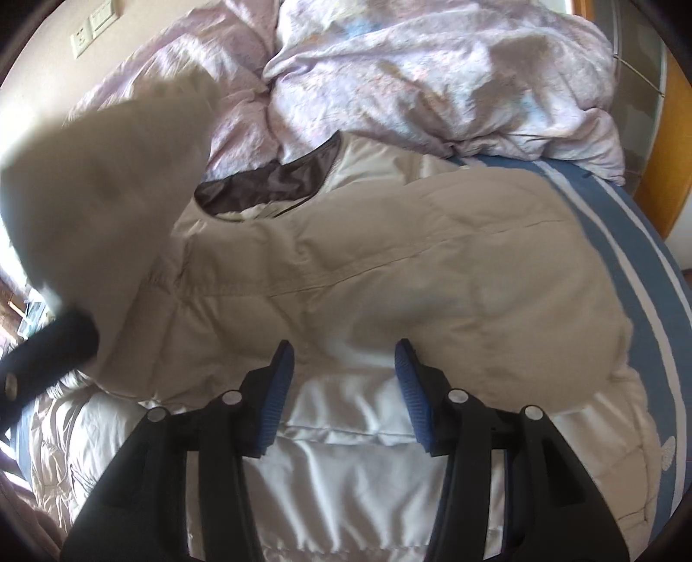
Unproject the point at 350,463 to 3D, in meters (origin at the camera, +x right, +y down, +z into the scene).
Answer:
(0.003, 0.081, 0.098)

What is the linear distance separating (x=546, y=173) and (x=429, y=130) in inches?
7.32

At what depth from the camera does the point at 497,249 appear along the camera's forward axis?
115 mm

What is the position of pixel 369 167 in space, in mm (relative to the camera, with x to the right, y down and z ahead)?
(23, -108, 235)

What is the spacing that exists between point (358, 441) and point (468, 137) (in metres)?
0.349

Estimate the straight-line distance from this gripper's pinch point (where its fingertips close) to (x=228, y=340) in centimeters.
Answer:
6.5

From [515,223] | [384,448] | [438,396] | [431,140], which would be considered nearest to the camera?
[438,396]

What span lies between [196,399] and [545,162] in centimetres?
48.9

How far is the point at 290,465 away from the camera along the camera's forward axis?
101 millimetres

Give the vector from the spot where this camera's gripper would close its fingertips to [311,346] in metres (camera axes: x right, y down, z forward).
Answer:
(-0.018, -0.004, 0.000)

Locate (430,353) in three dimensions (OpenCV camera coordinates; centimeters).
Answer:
(3.6, 3.1, 10.7)

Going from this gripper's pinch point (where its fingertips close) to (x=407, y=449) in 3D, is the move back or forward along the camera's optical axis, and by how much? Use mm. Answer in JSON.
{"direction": "back", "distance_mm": 32}

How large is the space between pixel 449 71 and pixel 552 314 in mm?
278

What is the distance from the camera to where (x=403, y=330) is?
118 millimetres

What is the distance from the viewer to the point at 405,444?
9.9cm

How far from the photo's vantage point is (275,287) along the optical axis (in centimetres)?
14.7

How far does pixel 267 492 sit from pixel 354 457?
47mm

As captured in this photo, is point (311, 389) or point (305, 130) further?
point (305, 130)

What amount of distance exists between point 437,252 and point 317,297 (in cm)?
6.6

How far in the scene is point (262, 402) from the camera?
7.3cm

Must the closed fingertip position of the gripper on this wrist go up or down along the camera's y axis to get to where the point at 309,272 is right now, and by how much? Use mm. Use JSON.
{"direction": "up", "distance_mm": 42}

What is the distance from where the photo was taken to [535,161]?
0.959ft

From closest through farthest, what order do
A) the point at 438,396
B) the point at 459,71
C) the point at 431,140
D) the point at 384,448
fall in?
1. the point at 438,396
2. the point at 384,448
3. the point at 459,71
4. the point at 431,140

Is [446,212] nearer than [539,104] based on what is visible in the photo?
Yes

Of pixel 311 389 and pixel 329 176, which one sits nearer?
pixel 311 389

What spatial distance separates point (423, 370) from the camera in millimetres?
90

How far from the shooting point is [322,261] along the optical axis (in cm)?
15.0
